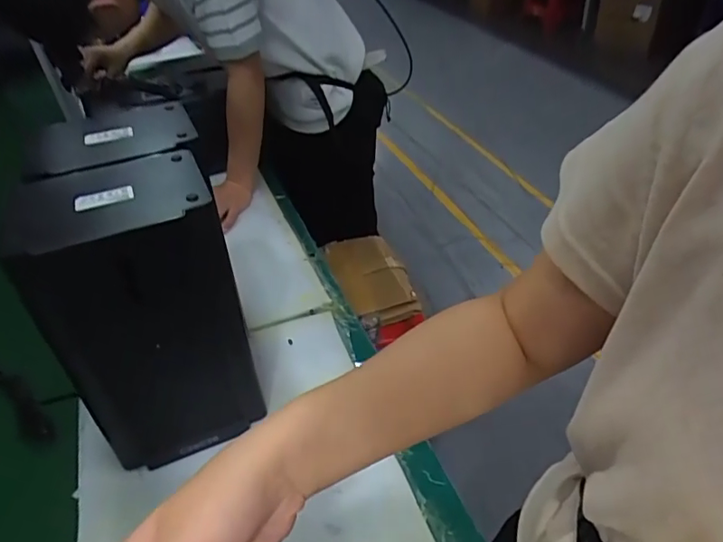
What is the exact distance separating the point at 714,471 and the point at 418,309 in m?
0.994

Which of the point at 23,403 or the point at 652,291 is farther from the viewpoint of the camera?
the point at 23,403

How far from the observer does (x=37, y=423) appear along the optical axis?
2.472 ft

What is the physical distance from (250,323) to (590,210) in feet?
2.229

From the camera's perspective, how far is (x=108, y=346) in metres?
0.558

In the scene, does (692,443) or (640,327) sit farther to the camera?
(640,327)

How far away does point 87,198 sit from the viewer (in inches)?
21.23

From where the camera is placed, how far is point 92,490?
67.1cm

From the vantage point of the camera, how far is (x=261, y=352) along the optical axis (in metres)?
0.841

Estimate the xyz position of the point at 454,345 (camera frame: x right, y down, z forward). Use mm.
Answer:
(62, 50, 358)

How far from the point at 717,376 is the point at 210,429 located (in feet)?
1.975

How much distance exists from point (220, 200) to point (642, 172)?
41.95 inches

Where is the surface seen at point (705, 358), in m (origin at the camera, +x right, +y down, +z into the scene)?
(0.140, 0.036, 0.215)

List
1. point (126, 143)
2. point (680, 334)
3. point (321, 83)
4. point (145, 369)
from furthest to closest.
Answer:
point (321, 83) → point (126, 143) → point (145, 369) → point (680, 334)

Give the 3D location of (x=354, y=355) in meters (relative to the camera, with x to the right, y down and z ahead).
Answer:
(-0.011, 0.132, 0.835)

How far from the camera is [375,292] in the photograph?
123.9cm

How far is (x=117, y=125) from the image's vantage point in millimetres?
678

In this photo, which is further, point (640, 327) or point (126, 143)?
point (126, 143)

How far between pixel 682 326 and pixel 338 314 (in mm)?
700

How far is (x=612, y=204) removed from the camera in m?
0.263

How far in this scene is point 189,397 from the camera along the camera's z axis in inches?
25.14

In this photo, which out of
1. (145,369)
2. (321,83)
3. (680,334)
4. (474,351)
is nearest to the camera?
(680,334)

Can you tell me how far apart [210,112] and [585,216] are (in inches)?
44.59
